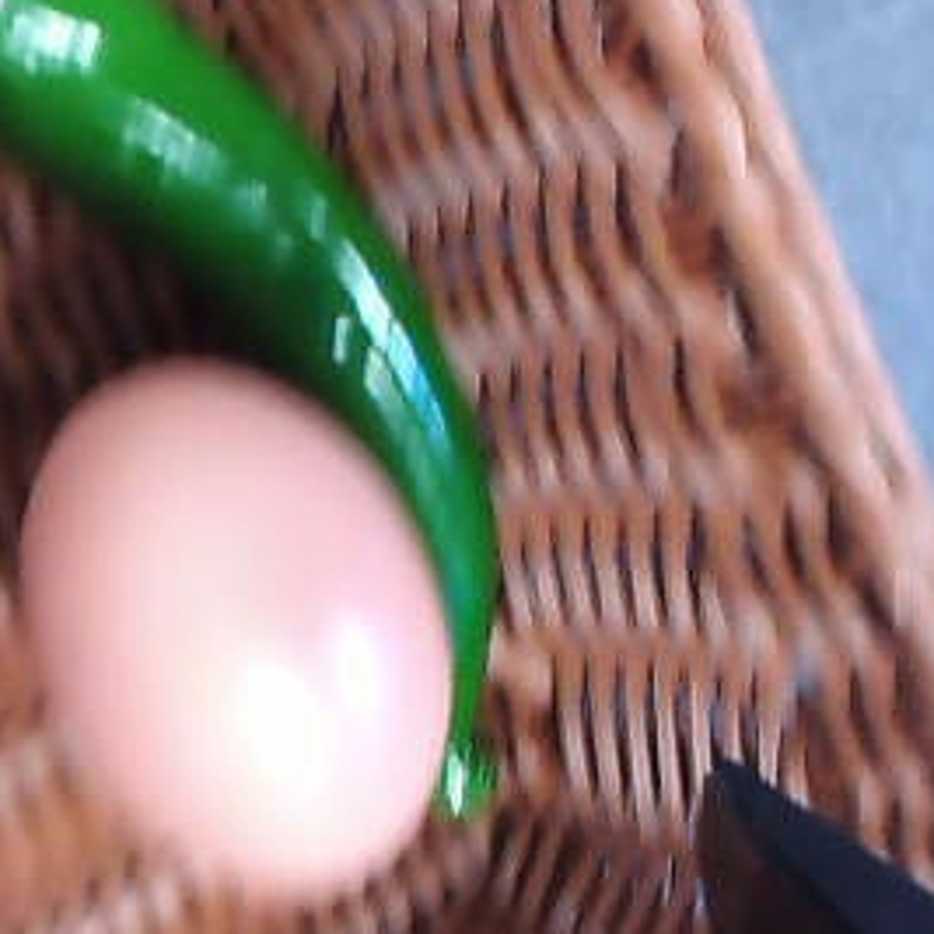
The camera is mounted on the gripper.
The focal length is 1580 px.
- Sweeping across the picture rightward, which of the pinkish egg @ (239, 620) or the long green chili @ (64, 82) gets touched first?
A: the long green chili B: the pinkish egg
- A
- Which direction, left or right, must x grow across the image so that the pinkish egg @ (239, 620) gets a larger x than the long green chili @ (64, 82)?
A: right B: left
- A
